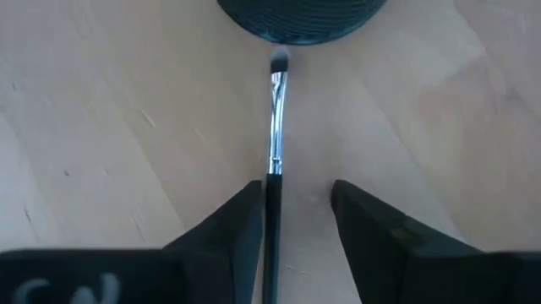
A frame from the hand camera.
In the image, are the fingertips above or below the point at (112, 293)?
above
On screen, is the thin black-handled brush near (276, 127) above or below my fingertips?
above
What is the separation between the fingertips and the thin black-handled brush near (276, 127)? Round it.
3 cm
